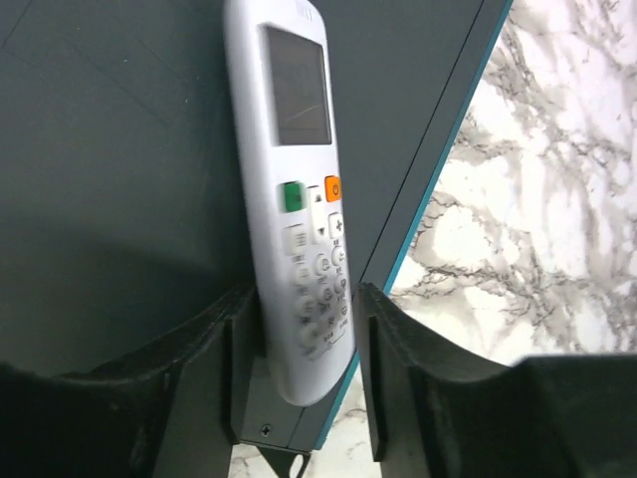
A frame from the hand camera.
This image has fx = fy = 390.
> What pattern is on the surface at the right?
grey and brown marble veining
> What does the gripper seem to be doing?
picking up or placing a remote control
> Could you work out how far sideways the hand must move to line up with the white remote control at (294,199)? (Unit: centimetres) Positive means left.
0.3
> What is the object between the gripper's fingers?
a white remote control
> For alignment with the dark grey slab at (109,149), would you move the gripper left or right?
left
